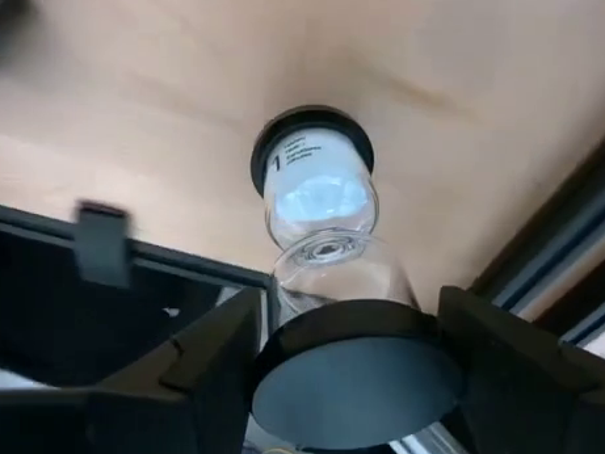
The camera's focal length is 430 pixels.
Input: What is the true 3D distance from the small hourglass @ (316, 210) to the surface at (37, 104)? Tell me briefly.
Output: Measured in 3D, the distance from the small hourglass @ (316, 210) to the surface at (37, 104) is 13.4 centimetres.
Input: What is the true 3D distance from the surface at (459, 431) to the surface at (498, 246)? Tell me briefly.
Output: Measured in 3D, the distance from the surface at (459, 431) to the surface at (498, 246) is 11.0 centimetres.
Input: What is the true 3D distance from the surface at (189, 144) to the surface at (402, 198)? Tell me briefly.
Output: Measured in 3D, the distance from the surface at (189, 144) to the surface at (402, 198) is 10.3 centimetres.
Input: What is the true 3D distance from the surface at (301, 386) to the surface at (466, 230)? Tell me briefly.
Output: Measured in 3D, the distance from the surface at (301, 386) to the surface at (466, 230) is 16.4 centimetres.
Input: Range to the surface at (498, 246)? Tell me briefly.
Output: The estimated depth of the surface at (498, 246) from the camera is 22.6 centimetres.
